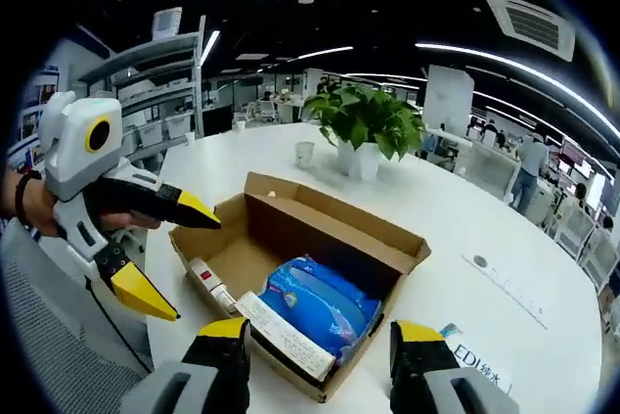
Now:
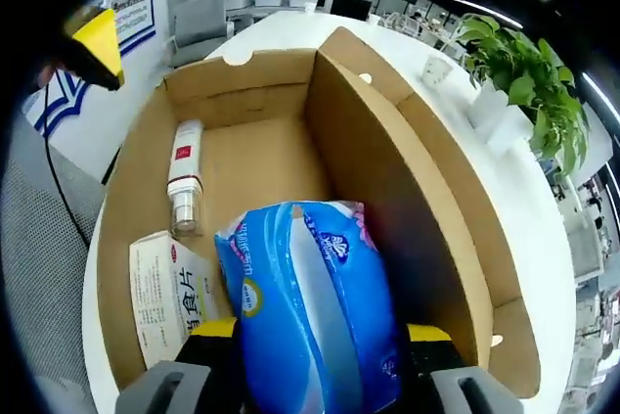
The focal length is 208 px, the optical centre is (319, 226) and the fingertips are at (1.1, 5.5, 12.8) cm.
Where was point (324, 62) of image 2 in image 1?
[250, 198]
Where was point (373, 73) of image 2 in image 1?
[274, 189]
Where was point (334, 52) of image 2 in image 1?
[252, 189]
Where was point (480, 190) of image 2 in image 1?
[360, 211]
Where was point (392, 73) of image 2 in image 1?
[284, 183]
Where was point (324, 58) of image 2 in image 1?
[249, 195]
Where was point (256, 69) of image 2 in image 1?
[220, 217]
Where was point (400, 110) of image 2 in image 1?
[297, 200]
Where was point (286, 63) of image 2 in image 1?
[232, 207]
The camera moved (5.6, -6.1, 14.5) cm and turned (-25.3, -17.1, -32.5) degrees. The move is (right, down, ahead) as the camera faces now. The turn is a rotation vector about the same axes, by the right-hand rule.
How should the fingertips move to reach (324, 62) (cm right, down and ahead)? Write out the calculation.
Same point in image 1: (250, 198)
Lens distortion: too large to triangulate
Estimated depth ≈ 14.5 cm
Right of the camera ≈ 0.4 cm
Down from the camera ≈ -15.0 cm
From the fingertips = (right, down, depth) - fingertips = (0.4, -15.0, 14.5) - (1.1, 5.5, 12.8) = (-0.7, -20.5, 1.7) cm
Between the fingers? no
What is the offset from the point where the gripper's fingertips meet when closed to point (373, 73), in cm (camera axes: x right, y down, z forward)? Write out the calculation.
Same point in image 1: (274, 189)
Lens distortion: too large to triangulate
Estimated depth ≈ 18.9 cm
Right of the camera ≈ 6.3 cm
Down from the camera ≈ -18.0 cm
From the fingertips = (right, down, depth) - fingertips = (6.3, -18.0, 18.9) - (1.1, 5.5, 12.8) = (5.2, -23.5, 6.1) cm
Between the fingers? no
